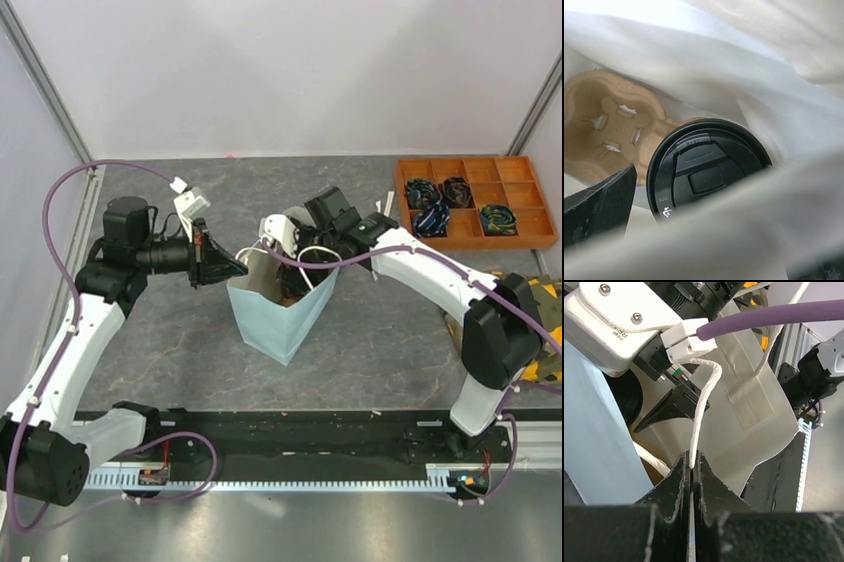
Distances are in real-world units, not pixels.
**What distance is there between the point at (657, 544) and the point at (640, 428)? No need to be exact. Reply in plain English.**
The distance of the point at (657, 544) from the point at (640, 428) is about 256 millimeters.

**Depth estimate for the point at (657, 544), please. No need to be exact. Reply in plain English.**
The camera depth at the point at (657, 544) is 39 millimeters.

**Tell me the distance between the camera and the point at (581, 304). No need to be exact. Reply in plain English.**
From the lens, the point at (581, 304) is about 126 millimeters away.

**Check whether the distance from the camera to the point at (693, 342) exceeds 200 millimeters. (Y/N)**
N.

**Which of the point at (817, 329) and the point at (638, 359) is at the front, depth-wise? Reply in plain English.**
Of the point at (817, 329) and the point at (638, 359), the camera is closer to the point at (638, 359).

**Is the point at (592, 340) more than 300 millimeters from where the picture was taken? (Y/N)**
N.

**What's the distance from my viewpoint to the point at (640, 428)? No need to be exact. Reply in plain English.**
From the viewpoint of this photo, the point at (640, 428) is 288 millimeters away.

**Please estimate how far the point at (638, 359) lies from the point at (592, 340). No need to be exact. Reply in plain English.**
The straight-line distance between the point at (638, 359) and the point at (592, 340) is 23 millimeters.

